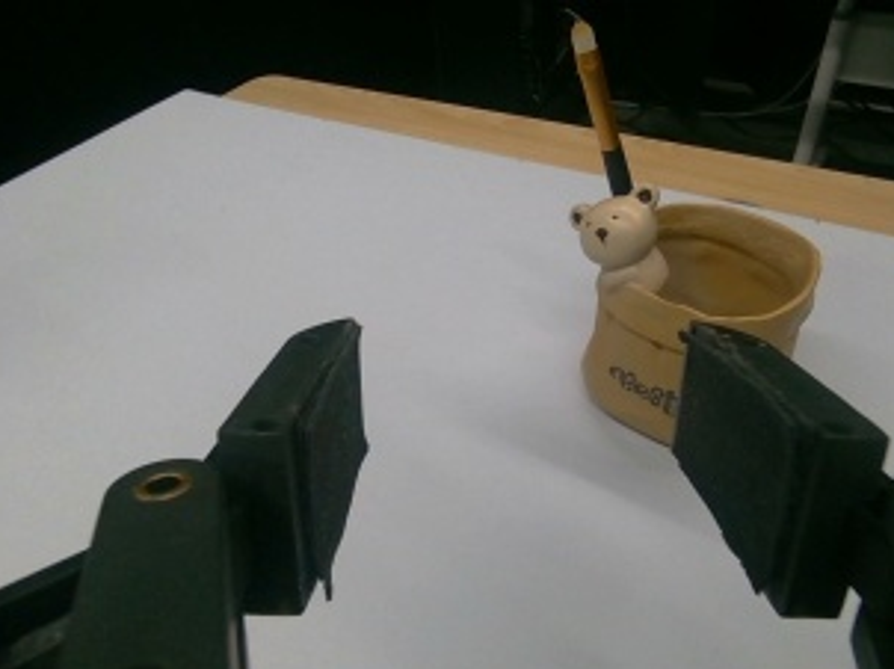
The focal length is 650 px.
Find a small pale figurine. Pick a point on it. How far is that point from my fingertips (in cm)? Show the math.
Where the fingertips would meet: at (520, 392), depth ≈ 11.2 cm
Small pale figurine: at (617, 223), depth ≈ 22.3 cm
Forward = object depth − fingertip depth = 22.3 − 11.2 = 11.1 cm
Right of the fingertips ≈ 4.2 cm
Down from the fingertips ≈ -5.2 cm
Total distance = √(forward² + right² + down²) = √(11.1² + 4.2² + (-5.2)²) = 13.0 cm
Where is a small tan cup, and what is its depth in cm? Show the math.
Pixel: (744, 261)
Opposite edges: (628, 424), (765, 219)
Apparent span = √((765 − 628)² + (424 − 219)²) = 247 px
Physical span ≈ 9.7 cm
Distance from the camera = focal length × physical span ÷ apparent span = 650 × 9.7 ÷ 247 = 25.5 cm
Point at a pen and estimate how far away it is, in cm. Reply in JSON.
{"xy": [590, 66], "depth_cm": 21.1}
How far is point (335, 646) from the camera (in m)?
0.231
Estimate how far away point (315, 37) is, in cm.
124.3
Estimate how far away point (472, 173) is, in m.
0.465
